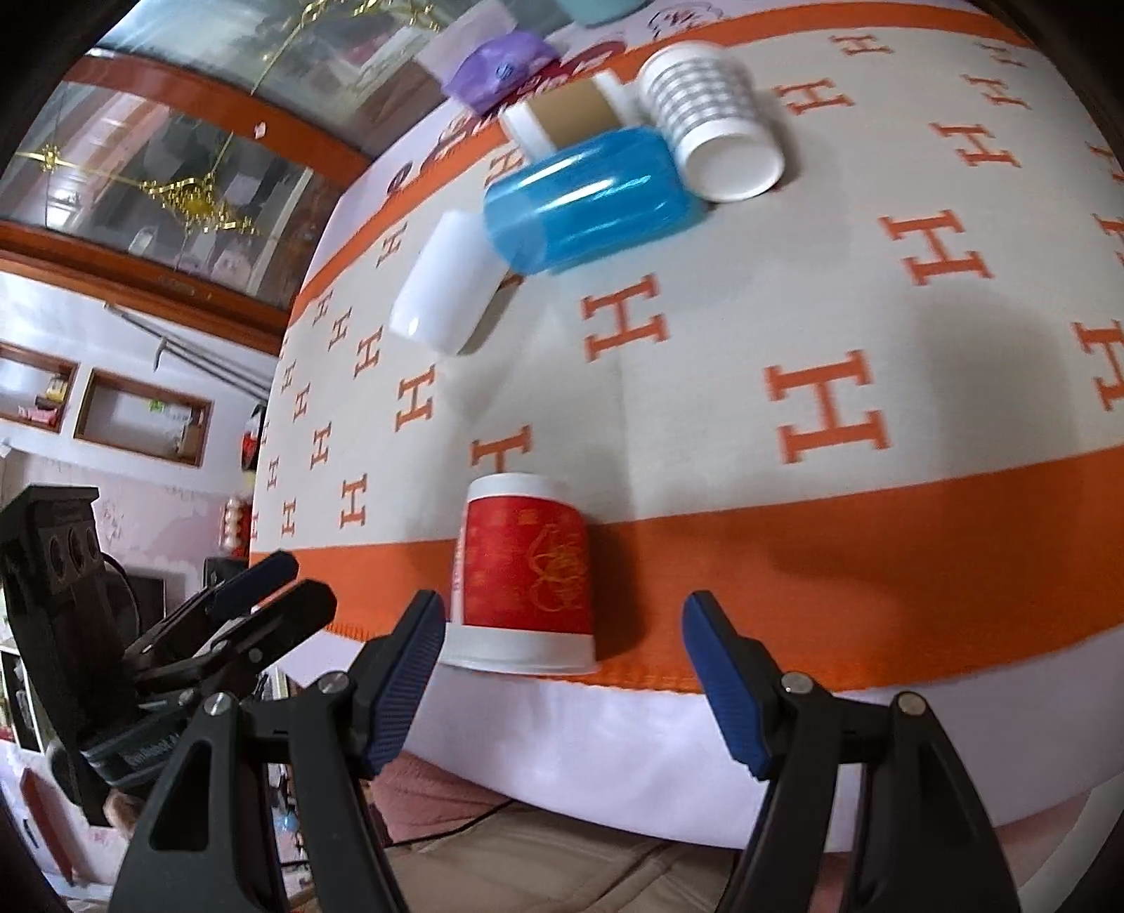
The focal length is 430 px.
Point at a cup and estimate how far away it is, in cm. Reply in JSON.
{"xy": [523, 575], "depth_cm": 15.5}
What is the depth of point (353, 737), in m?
0.065
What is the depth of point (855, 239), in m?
0.144
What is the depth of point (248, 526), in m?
1.181
